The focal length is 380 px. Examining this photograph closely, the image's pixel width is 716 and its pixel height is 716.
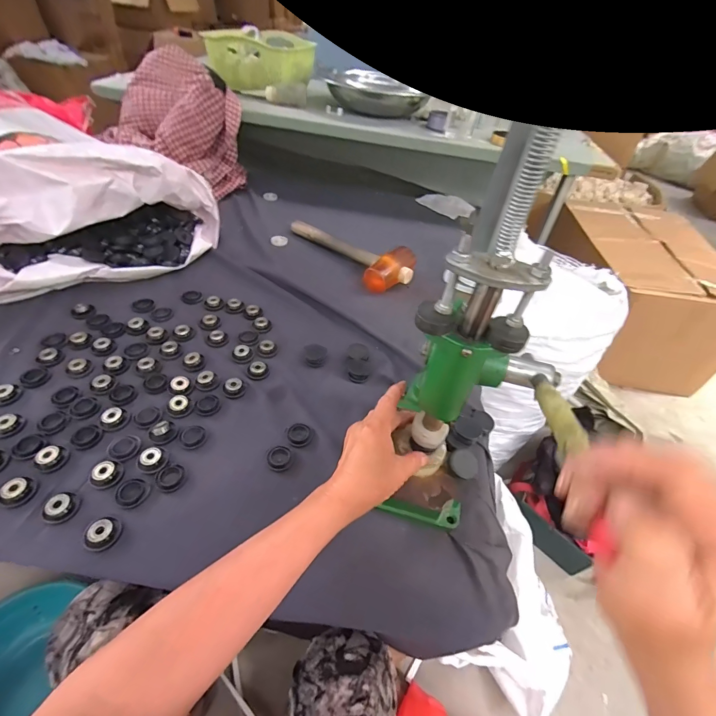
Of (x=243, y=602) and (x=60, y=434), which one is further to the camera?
(x=60, y=434)

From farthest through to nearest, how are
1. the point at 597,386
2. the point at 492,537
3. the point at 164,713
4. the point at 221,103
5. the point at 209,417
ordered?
1. the point at 597,386
2. the point at 221,103
3. the point at 209,417
4. the point at 492,537
5. the point at 164,713

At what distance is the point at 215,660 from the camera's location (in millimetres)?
281

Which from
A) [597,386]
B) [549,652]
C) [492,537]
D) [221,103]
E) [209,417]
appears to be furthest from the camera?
[597,386]

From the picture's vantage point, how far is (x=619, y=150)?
1761mm

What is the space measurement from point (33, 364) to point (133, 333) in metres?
0.129

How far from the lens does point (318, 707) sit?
1.153 ft

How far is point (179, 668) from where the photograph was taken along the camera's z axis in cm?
26.3

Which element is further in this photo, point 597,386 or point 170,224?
point 597,386

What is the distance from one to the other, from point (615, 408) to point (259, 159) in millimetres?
1205

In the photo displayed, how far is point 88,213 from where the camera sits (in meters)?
0.589

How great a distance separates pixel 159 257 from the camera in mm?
678

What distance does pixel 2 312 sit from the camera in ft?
1.962

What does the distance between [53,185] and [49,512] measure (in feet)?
1.483

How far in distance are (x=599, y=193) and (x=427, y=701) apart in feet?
6.240

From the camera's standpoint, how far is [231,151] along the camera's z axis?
2.970 ft

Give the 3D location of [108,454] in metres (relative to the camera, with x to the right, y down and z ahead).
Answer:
(-0.290, 0.112, 0.439)

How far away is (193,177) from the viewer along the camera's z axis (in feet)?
2.260

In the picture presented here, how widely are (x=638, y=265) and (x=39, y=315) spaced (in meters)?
1.508

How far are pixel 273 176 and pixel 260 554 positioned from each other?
91.2cm

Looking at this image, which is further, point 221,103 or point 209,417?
point 221,103

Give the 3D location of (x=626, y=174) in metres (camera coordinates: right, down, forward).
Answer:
(1.385, -0.944, 1.949)

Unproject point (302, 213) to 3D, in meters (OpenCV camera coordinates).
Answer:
(-0.144, -0.376, 0.981)
